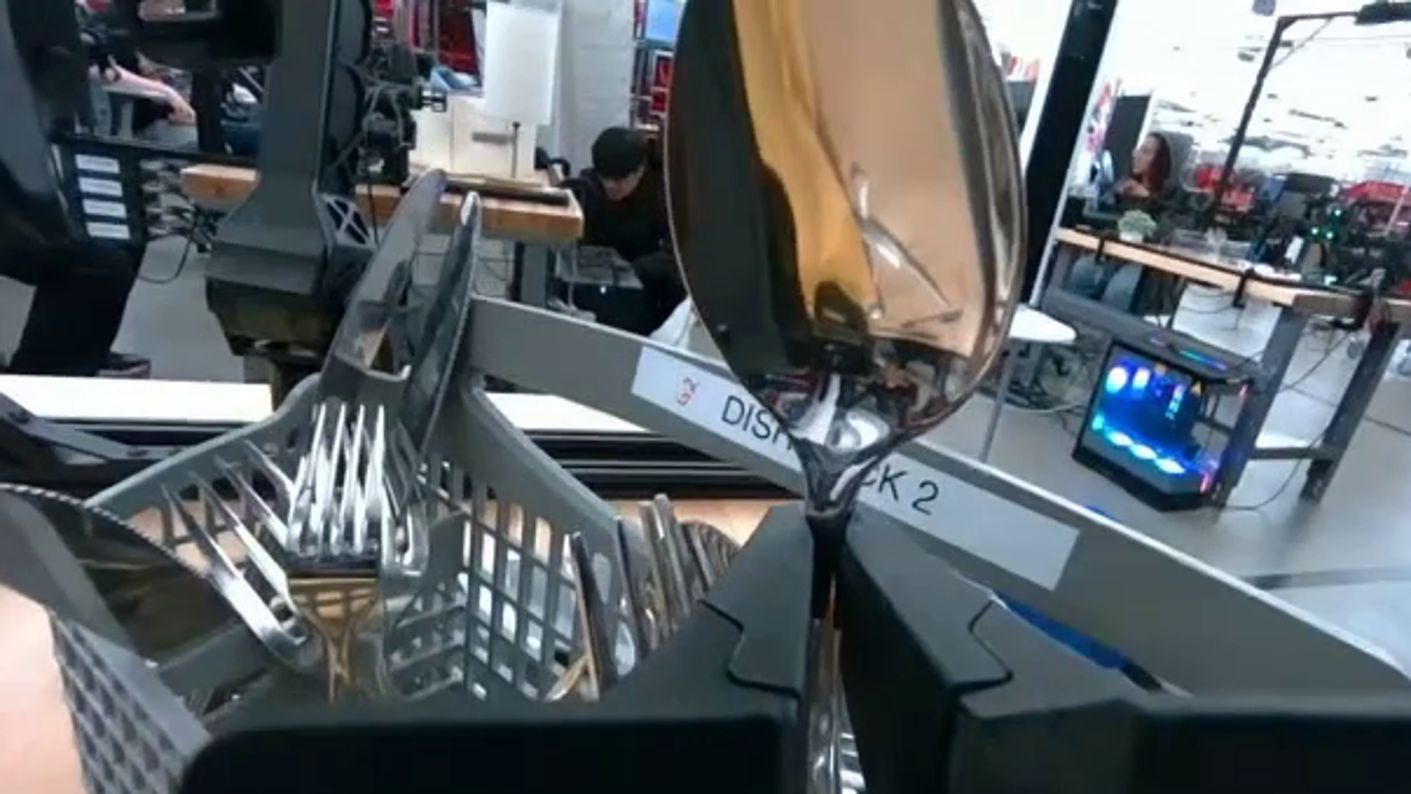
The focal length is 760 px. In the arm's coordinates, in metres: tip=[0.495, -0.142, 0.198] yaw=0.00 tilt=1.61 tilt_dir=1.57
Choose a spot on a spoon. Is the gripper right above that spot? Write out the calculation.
Spoon: pixel (838, 127)
Spot straight below the gripper: (819, 547)
Error right in the picture ≈ -0.009 m, ignoring height (the point only appears right of the landing spot because of the viewpoint)
Error up in the picture ≈ -0.005 m, ignoring height (the point only appears above the landing spot because of the viewpoint)
Picture right, in the arm's axes = (cos(yaw), sin(yaw)) = (cos(0.00), sin(0.00)) = (1.000, 0.000)
Picture up, in the arm's axes = (-sin(yaw), cos(yaw)) = (0.000, 1.000)
Move = error right × picture right + error up × picture up = -0.009 × (1.000, 0.000) + (-0.005) × (0.000, 1.000) = (-0.009, -0.005) m
New position = tip + move = (0.495, -0.142) + (-0.009, -0.005) = (0.486, -0.147) m
Length of the move = √((-0.009)² + (-0.005)²) = 0.010 m
Lined up (within 0.02 m)? 0.010 < 0.02, so yes
